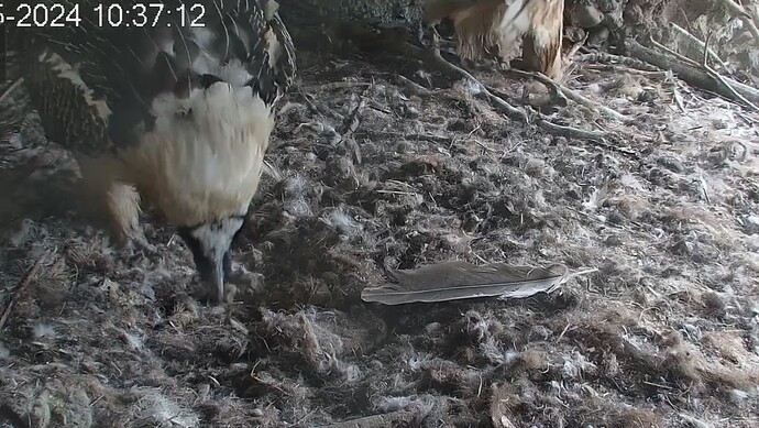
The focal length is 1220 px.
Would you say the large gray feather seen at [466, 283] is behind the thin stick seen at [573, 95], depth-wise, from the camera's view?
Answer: No.
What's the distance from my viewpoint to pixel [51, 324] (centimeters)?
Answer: 160.7
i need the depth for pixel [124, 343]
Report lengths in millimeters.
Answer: 1587
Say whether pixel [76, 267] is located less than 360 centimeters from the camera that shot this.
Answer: Yes.
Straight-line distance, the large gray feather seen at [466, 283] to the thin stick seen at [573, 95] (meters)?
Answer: 0.696
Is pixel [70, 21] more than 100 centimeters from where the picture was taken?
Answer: Yes.
